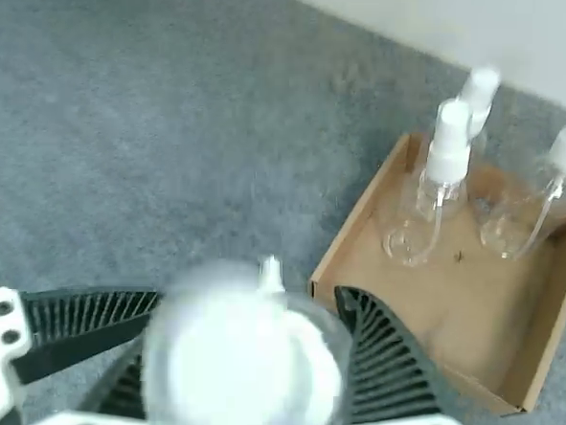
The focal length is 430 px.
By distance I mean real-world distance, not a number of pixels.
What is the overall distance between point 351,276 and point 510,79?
25.8 centimetres

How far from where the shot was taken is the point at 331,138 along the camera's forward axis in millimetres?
397

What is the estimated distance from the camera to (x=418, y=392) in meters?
0.08

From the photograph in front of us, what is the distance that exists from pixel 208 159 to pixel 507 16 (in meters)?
0.29

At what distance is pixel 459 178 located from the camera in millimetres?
241

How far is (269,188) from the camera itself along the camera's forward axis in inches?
14.76

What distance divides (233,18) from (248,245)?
0.923 feet

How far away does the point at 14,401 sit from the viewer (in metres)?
0.12

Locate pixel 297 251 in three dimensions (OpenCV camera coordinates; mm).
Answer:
(11, 31, 344)

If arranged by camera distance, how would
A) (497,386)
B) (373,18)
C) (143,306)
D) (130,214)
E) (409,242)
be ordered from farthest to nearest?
1. (373,18)
2. (130,214)
3. (409,242)
4. (497,386)
5. (143,306)

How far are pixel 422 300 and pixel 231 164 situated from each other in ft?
0.65

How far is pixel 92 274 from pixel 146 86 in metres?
0.20

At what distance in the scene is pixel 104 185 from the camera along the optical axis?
1.274 ft

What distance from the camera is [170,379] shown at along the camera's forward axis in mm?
84

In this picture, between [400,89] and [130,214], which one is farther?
[400,89]

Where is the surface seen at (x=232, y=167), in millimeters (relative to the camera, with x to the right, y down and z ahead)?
(-45, -41, 389)

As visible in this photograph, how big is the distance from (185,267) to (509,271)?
0.817 ft

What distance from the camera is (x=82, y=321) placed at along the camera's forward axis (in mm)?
146

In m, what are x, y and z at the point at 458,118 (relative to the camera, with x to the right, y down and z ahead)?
(0.090, -0.048, 0.219)

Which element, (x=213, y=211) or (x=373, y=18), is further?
(x=373, y=18)

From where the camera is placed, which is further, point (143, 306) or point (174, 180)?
point (174, 180)

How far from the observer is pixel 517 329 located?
30.1cm

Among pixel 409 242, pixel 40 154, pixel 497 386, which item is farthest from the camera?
pixel 40 154
